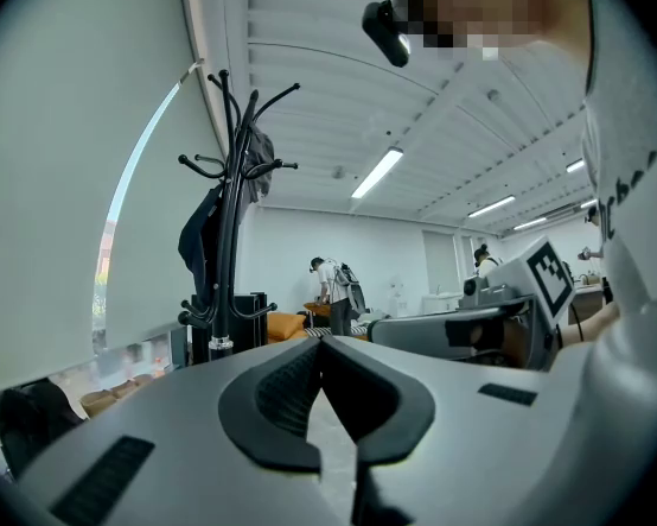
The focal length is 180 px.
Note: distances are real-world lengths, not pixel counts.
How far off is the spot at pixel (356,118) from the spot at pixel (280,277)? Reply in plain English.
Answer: The direct distance between the spot at pixel (280,277) and the spot at pixel (356,118) works out to 2.63 meters.
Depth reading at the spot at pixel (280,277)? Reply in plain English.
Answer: The spot at pixel (280,277) has a depth from the camera of 3.08 meters.
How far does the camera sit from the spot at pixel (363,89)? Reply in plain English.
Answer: Along the camera's viewing axis, the spot at pixel (363,89) is 1.25 meters out.
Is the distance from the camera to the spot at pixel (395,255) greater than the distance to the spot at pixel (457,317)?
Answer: Yep
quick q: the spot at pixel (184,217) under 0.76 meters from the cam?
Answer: Nope
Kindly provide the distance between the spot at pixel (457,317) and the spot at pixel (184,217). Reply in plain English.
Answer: distance from the spot at pixel (457,317) to the spot at pixel (184,217) is roughly 1.51 meters
